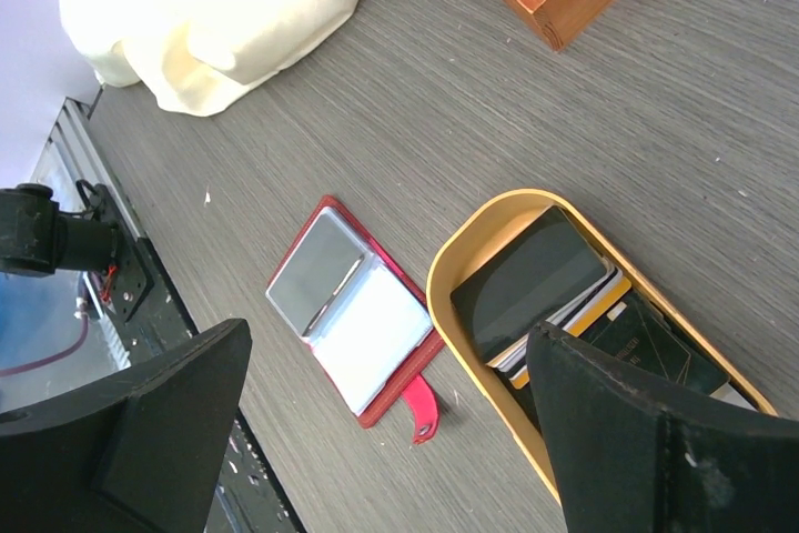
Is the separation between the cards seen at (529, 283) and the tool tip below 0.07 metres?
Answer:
no
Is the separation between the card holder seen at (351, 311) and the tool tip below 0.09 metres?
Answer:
no
